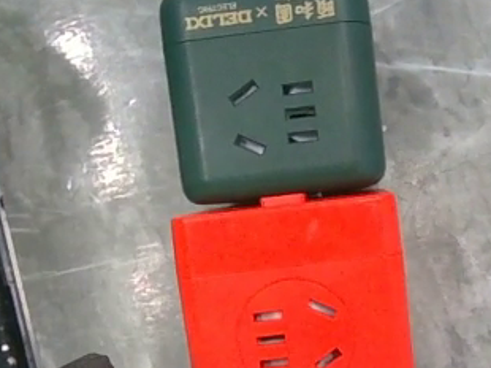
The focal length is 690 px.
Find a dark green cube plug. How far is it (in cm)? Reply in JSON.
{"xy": [270, 40], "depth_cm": 18.0}
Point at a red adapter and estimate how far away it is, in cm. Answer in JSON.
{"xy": [292, 283], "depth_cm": 17.8}
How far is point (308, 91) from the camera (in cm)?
18.2
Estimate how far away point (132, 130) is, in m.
0.24
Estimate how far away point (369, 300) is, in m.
0.18
